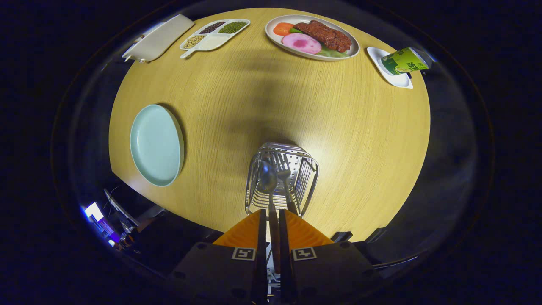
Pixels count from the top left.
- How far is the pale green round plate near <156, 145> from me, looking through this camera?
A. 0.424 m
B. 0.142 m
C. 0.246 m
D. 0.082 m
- C.
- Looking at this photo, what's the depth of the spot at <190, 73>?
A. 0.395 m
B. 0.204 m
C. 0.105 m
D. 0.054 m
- B.
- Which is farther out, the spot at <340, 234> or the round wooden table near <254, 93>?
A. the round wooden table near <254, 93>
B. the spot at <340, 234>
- B.
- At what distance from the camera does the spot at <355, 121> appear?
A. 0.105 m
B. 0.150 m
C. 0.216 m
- C.
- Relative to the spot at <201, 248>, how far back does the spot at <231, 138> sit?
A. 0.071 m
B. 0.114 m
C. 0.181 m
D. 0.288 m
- C.
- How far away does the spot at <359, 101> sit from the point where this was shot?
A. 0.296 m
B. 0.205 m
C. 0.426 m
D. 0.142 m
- B.
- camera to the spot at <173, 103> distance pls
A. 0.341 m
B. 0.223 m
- B.
